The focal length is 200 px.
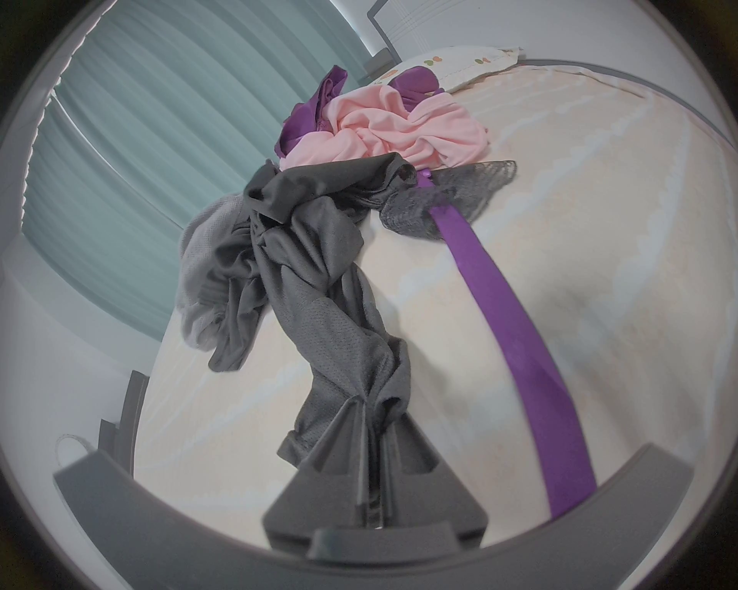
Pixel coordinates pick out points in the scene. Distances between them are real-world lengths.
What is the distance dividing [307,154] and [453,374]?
0.750ft

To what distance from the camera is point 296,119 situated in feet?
0.54

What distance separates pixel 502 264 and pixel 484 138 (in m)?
0.13

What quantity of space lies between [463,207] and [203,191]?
5.265 ft

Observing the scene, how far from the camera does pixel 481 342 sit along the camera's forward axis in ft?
0.26

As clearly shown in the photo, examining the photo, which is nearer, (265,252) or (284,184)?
(284,184)

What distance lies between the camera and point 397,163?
143mm

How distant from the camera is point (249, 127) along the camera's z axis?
0.85 m

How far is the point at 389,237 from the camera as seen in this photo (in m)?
0.15

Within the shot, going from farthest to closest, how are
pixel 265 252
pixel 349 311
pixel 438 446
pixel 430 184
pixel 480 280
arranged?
1. pixel 265 252
2. pixel 430 184
3. pixel 349 311
4. pixel 480 280
5. pixel 438 446

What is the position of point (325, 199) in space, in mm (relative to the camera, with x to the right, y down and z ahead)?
(-33, -75, 144)

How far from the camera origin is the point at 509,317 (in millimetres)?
76

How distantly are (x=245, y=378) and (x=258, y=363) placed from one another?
2.3 centimetres

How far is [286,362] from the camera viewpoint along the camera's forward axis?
141mm

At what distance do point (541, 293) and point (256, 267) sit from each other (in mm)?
235

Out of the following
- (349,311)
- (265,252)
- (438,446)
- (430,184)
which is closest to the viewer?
(438,446)

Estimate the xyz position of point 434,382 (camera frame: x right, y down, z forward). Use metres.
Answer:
(0.030, 0.039, 0.082)

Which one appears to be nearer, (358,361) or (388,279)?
(358,361)

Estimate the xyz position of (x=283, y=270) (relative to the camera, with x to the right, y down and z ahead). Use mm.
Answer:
(-64, -19, 141)

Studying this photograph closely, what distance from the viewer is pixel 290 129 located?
0.17m

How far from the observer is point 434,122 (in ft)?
0.44

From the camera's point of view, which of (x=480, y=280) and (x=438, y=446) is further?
(x=480, y=280)
